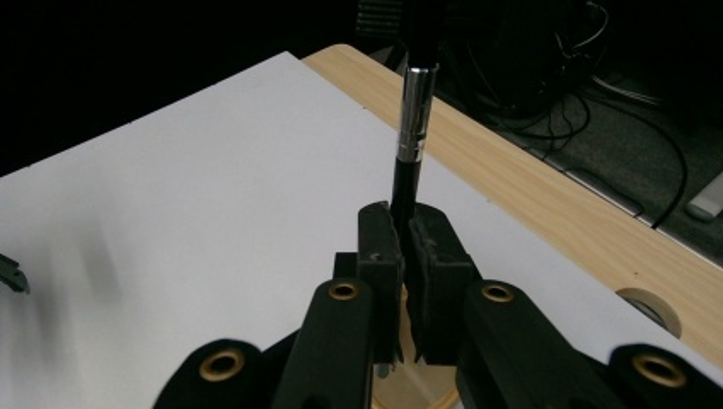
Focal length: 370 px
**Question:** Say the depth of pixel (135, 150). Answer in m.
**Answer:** 0.462 m.

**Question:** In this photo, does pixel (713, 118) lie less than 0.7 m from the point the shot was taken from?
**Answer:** Nope.

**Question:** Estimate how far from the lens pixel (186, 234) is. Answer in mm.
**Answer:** 369 mm.

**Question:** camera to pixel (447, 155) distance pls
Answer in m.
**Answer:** 0.426 m.

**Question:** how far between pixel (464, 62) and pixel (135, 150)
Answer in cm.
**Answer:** 125.7 cm.

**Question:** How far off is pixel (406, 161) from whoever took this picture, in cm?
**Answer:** 8.8 cm.

